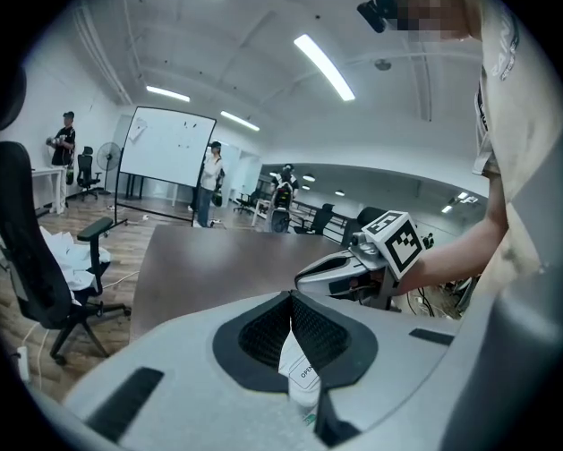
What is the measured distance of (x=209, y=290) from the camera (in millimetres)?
271

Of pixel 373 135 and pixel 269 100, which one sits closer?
pixel 373 135

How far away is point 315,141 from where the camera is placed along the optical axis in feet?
11.052

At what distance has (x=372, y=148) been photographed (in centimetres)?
222.8

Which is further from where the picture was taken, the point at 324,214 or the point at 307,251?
the point at 324,214

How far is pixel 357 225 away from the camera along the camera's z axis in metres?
1.035

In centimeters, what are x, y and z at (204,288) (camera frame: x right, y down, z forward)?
(-17.5, 14.3, 26.9)

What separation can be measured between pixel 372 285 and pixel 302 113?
468.9 centimetres

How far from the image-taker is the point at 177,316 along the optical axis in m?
0.178

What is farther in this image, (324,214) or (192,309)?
(324,214)

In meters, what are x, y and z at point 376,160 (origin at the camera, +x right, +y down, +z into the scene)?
(1.874, -1.292, 2.191)

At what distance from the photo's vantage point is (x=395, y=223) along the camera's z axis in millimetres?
150

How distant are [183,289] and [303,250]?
582 millimetres

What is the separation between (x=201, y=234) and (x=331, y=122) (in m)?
4.027

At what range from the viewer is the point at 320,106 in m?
2.804

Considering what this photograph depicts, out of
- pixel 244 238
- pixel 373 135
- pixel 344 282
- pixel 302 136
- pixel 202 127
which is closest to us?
pixel 344 282

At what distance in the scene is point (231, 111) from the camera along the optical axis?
3663 mm

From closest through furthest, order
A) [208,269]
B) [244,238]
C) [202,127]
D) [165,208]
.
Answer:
[208,269] → [244,238] → [202,127] → [165,208]

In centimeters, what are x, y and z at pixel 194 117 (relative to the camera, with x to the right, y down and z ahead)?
(-106.3, -130.5, 122.3)

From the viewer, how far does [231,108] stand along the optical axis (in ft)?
11.841

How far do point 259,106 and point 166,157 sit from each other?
363.2cm

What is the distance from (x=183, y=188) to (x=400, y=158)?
571.6cm

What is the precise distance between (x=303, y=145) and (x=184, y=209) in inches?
151.84
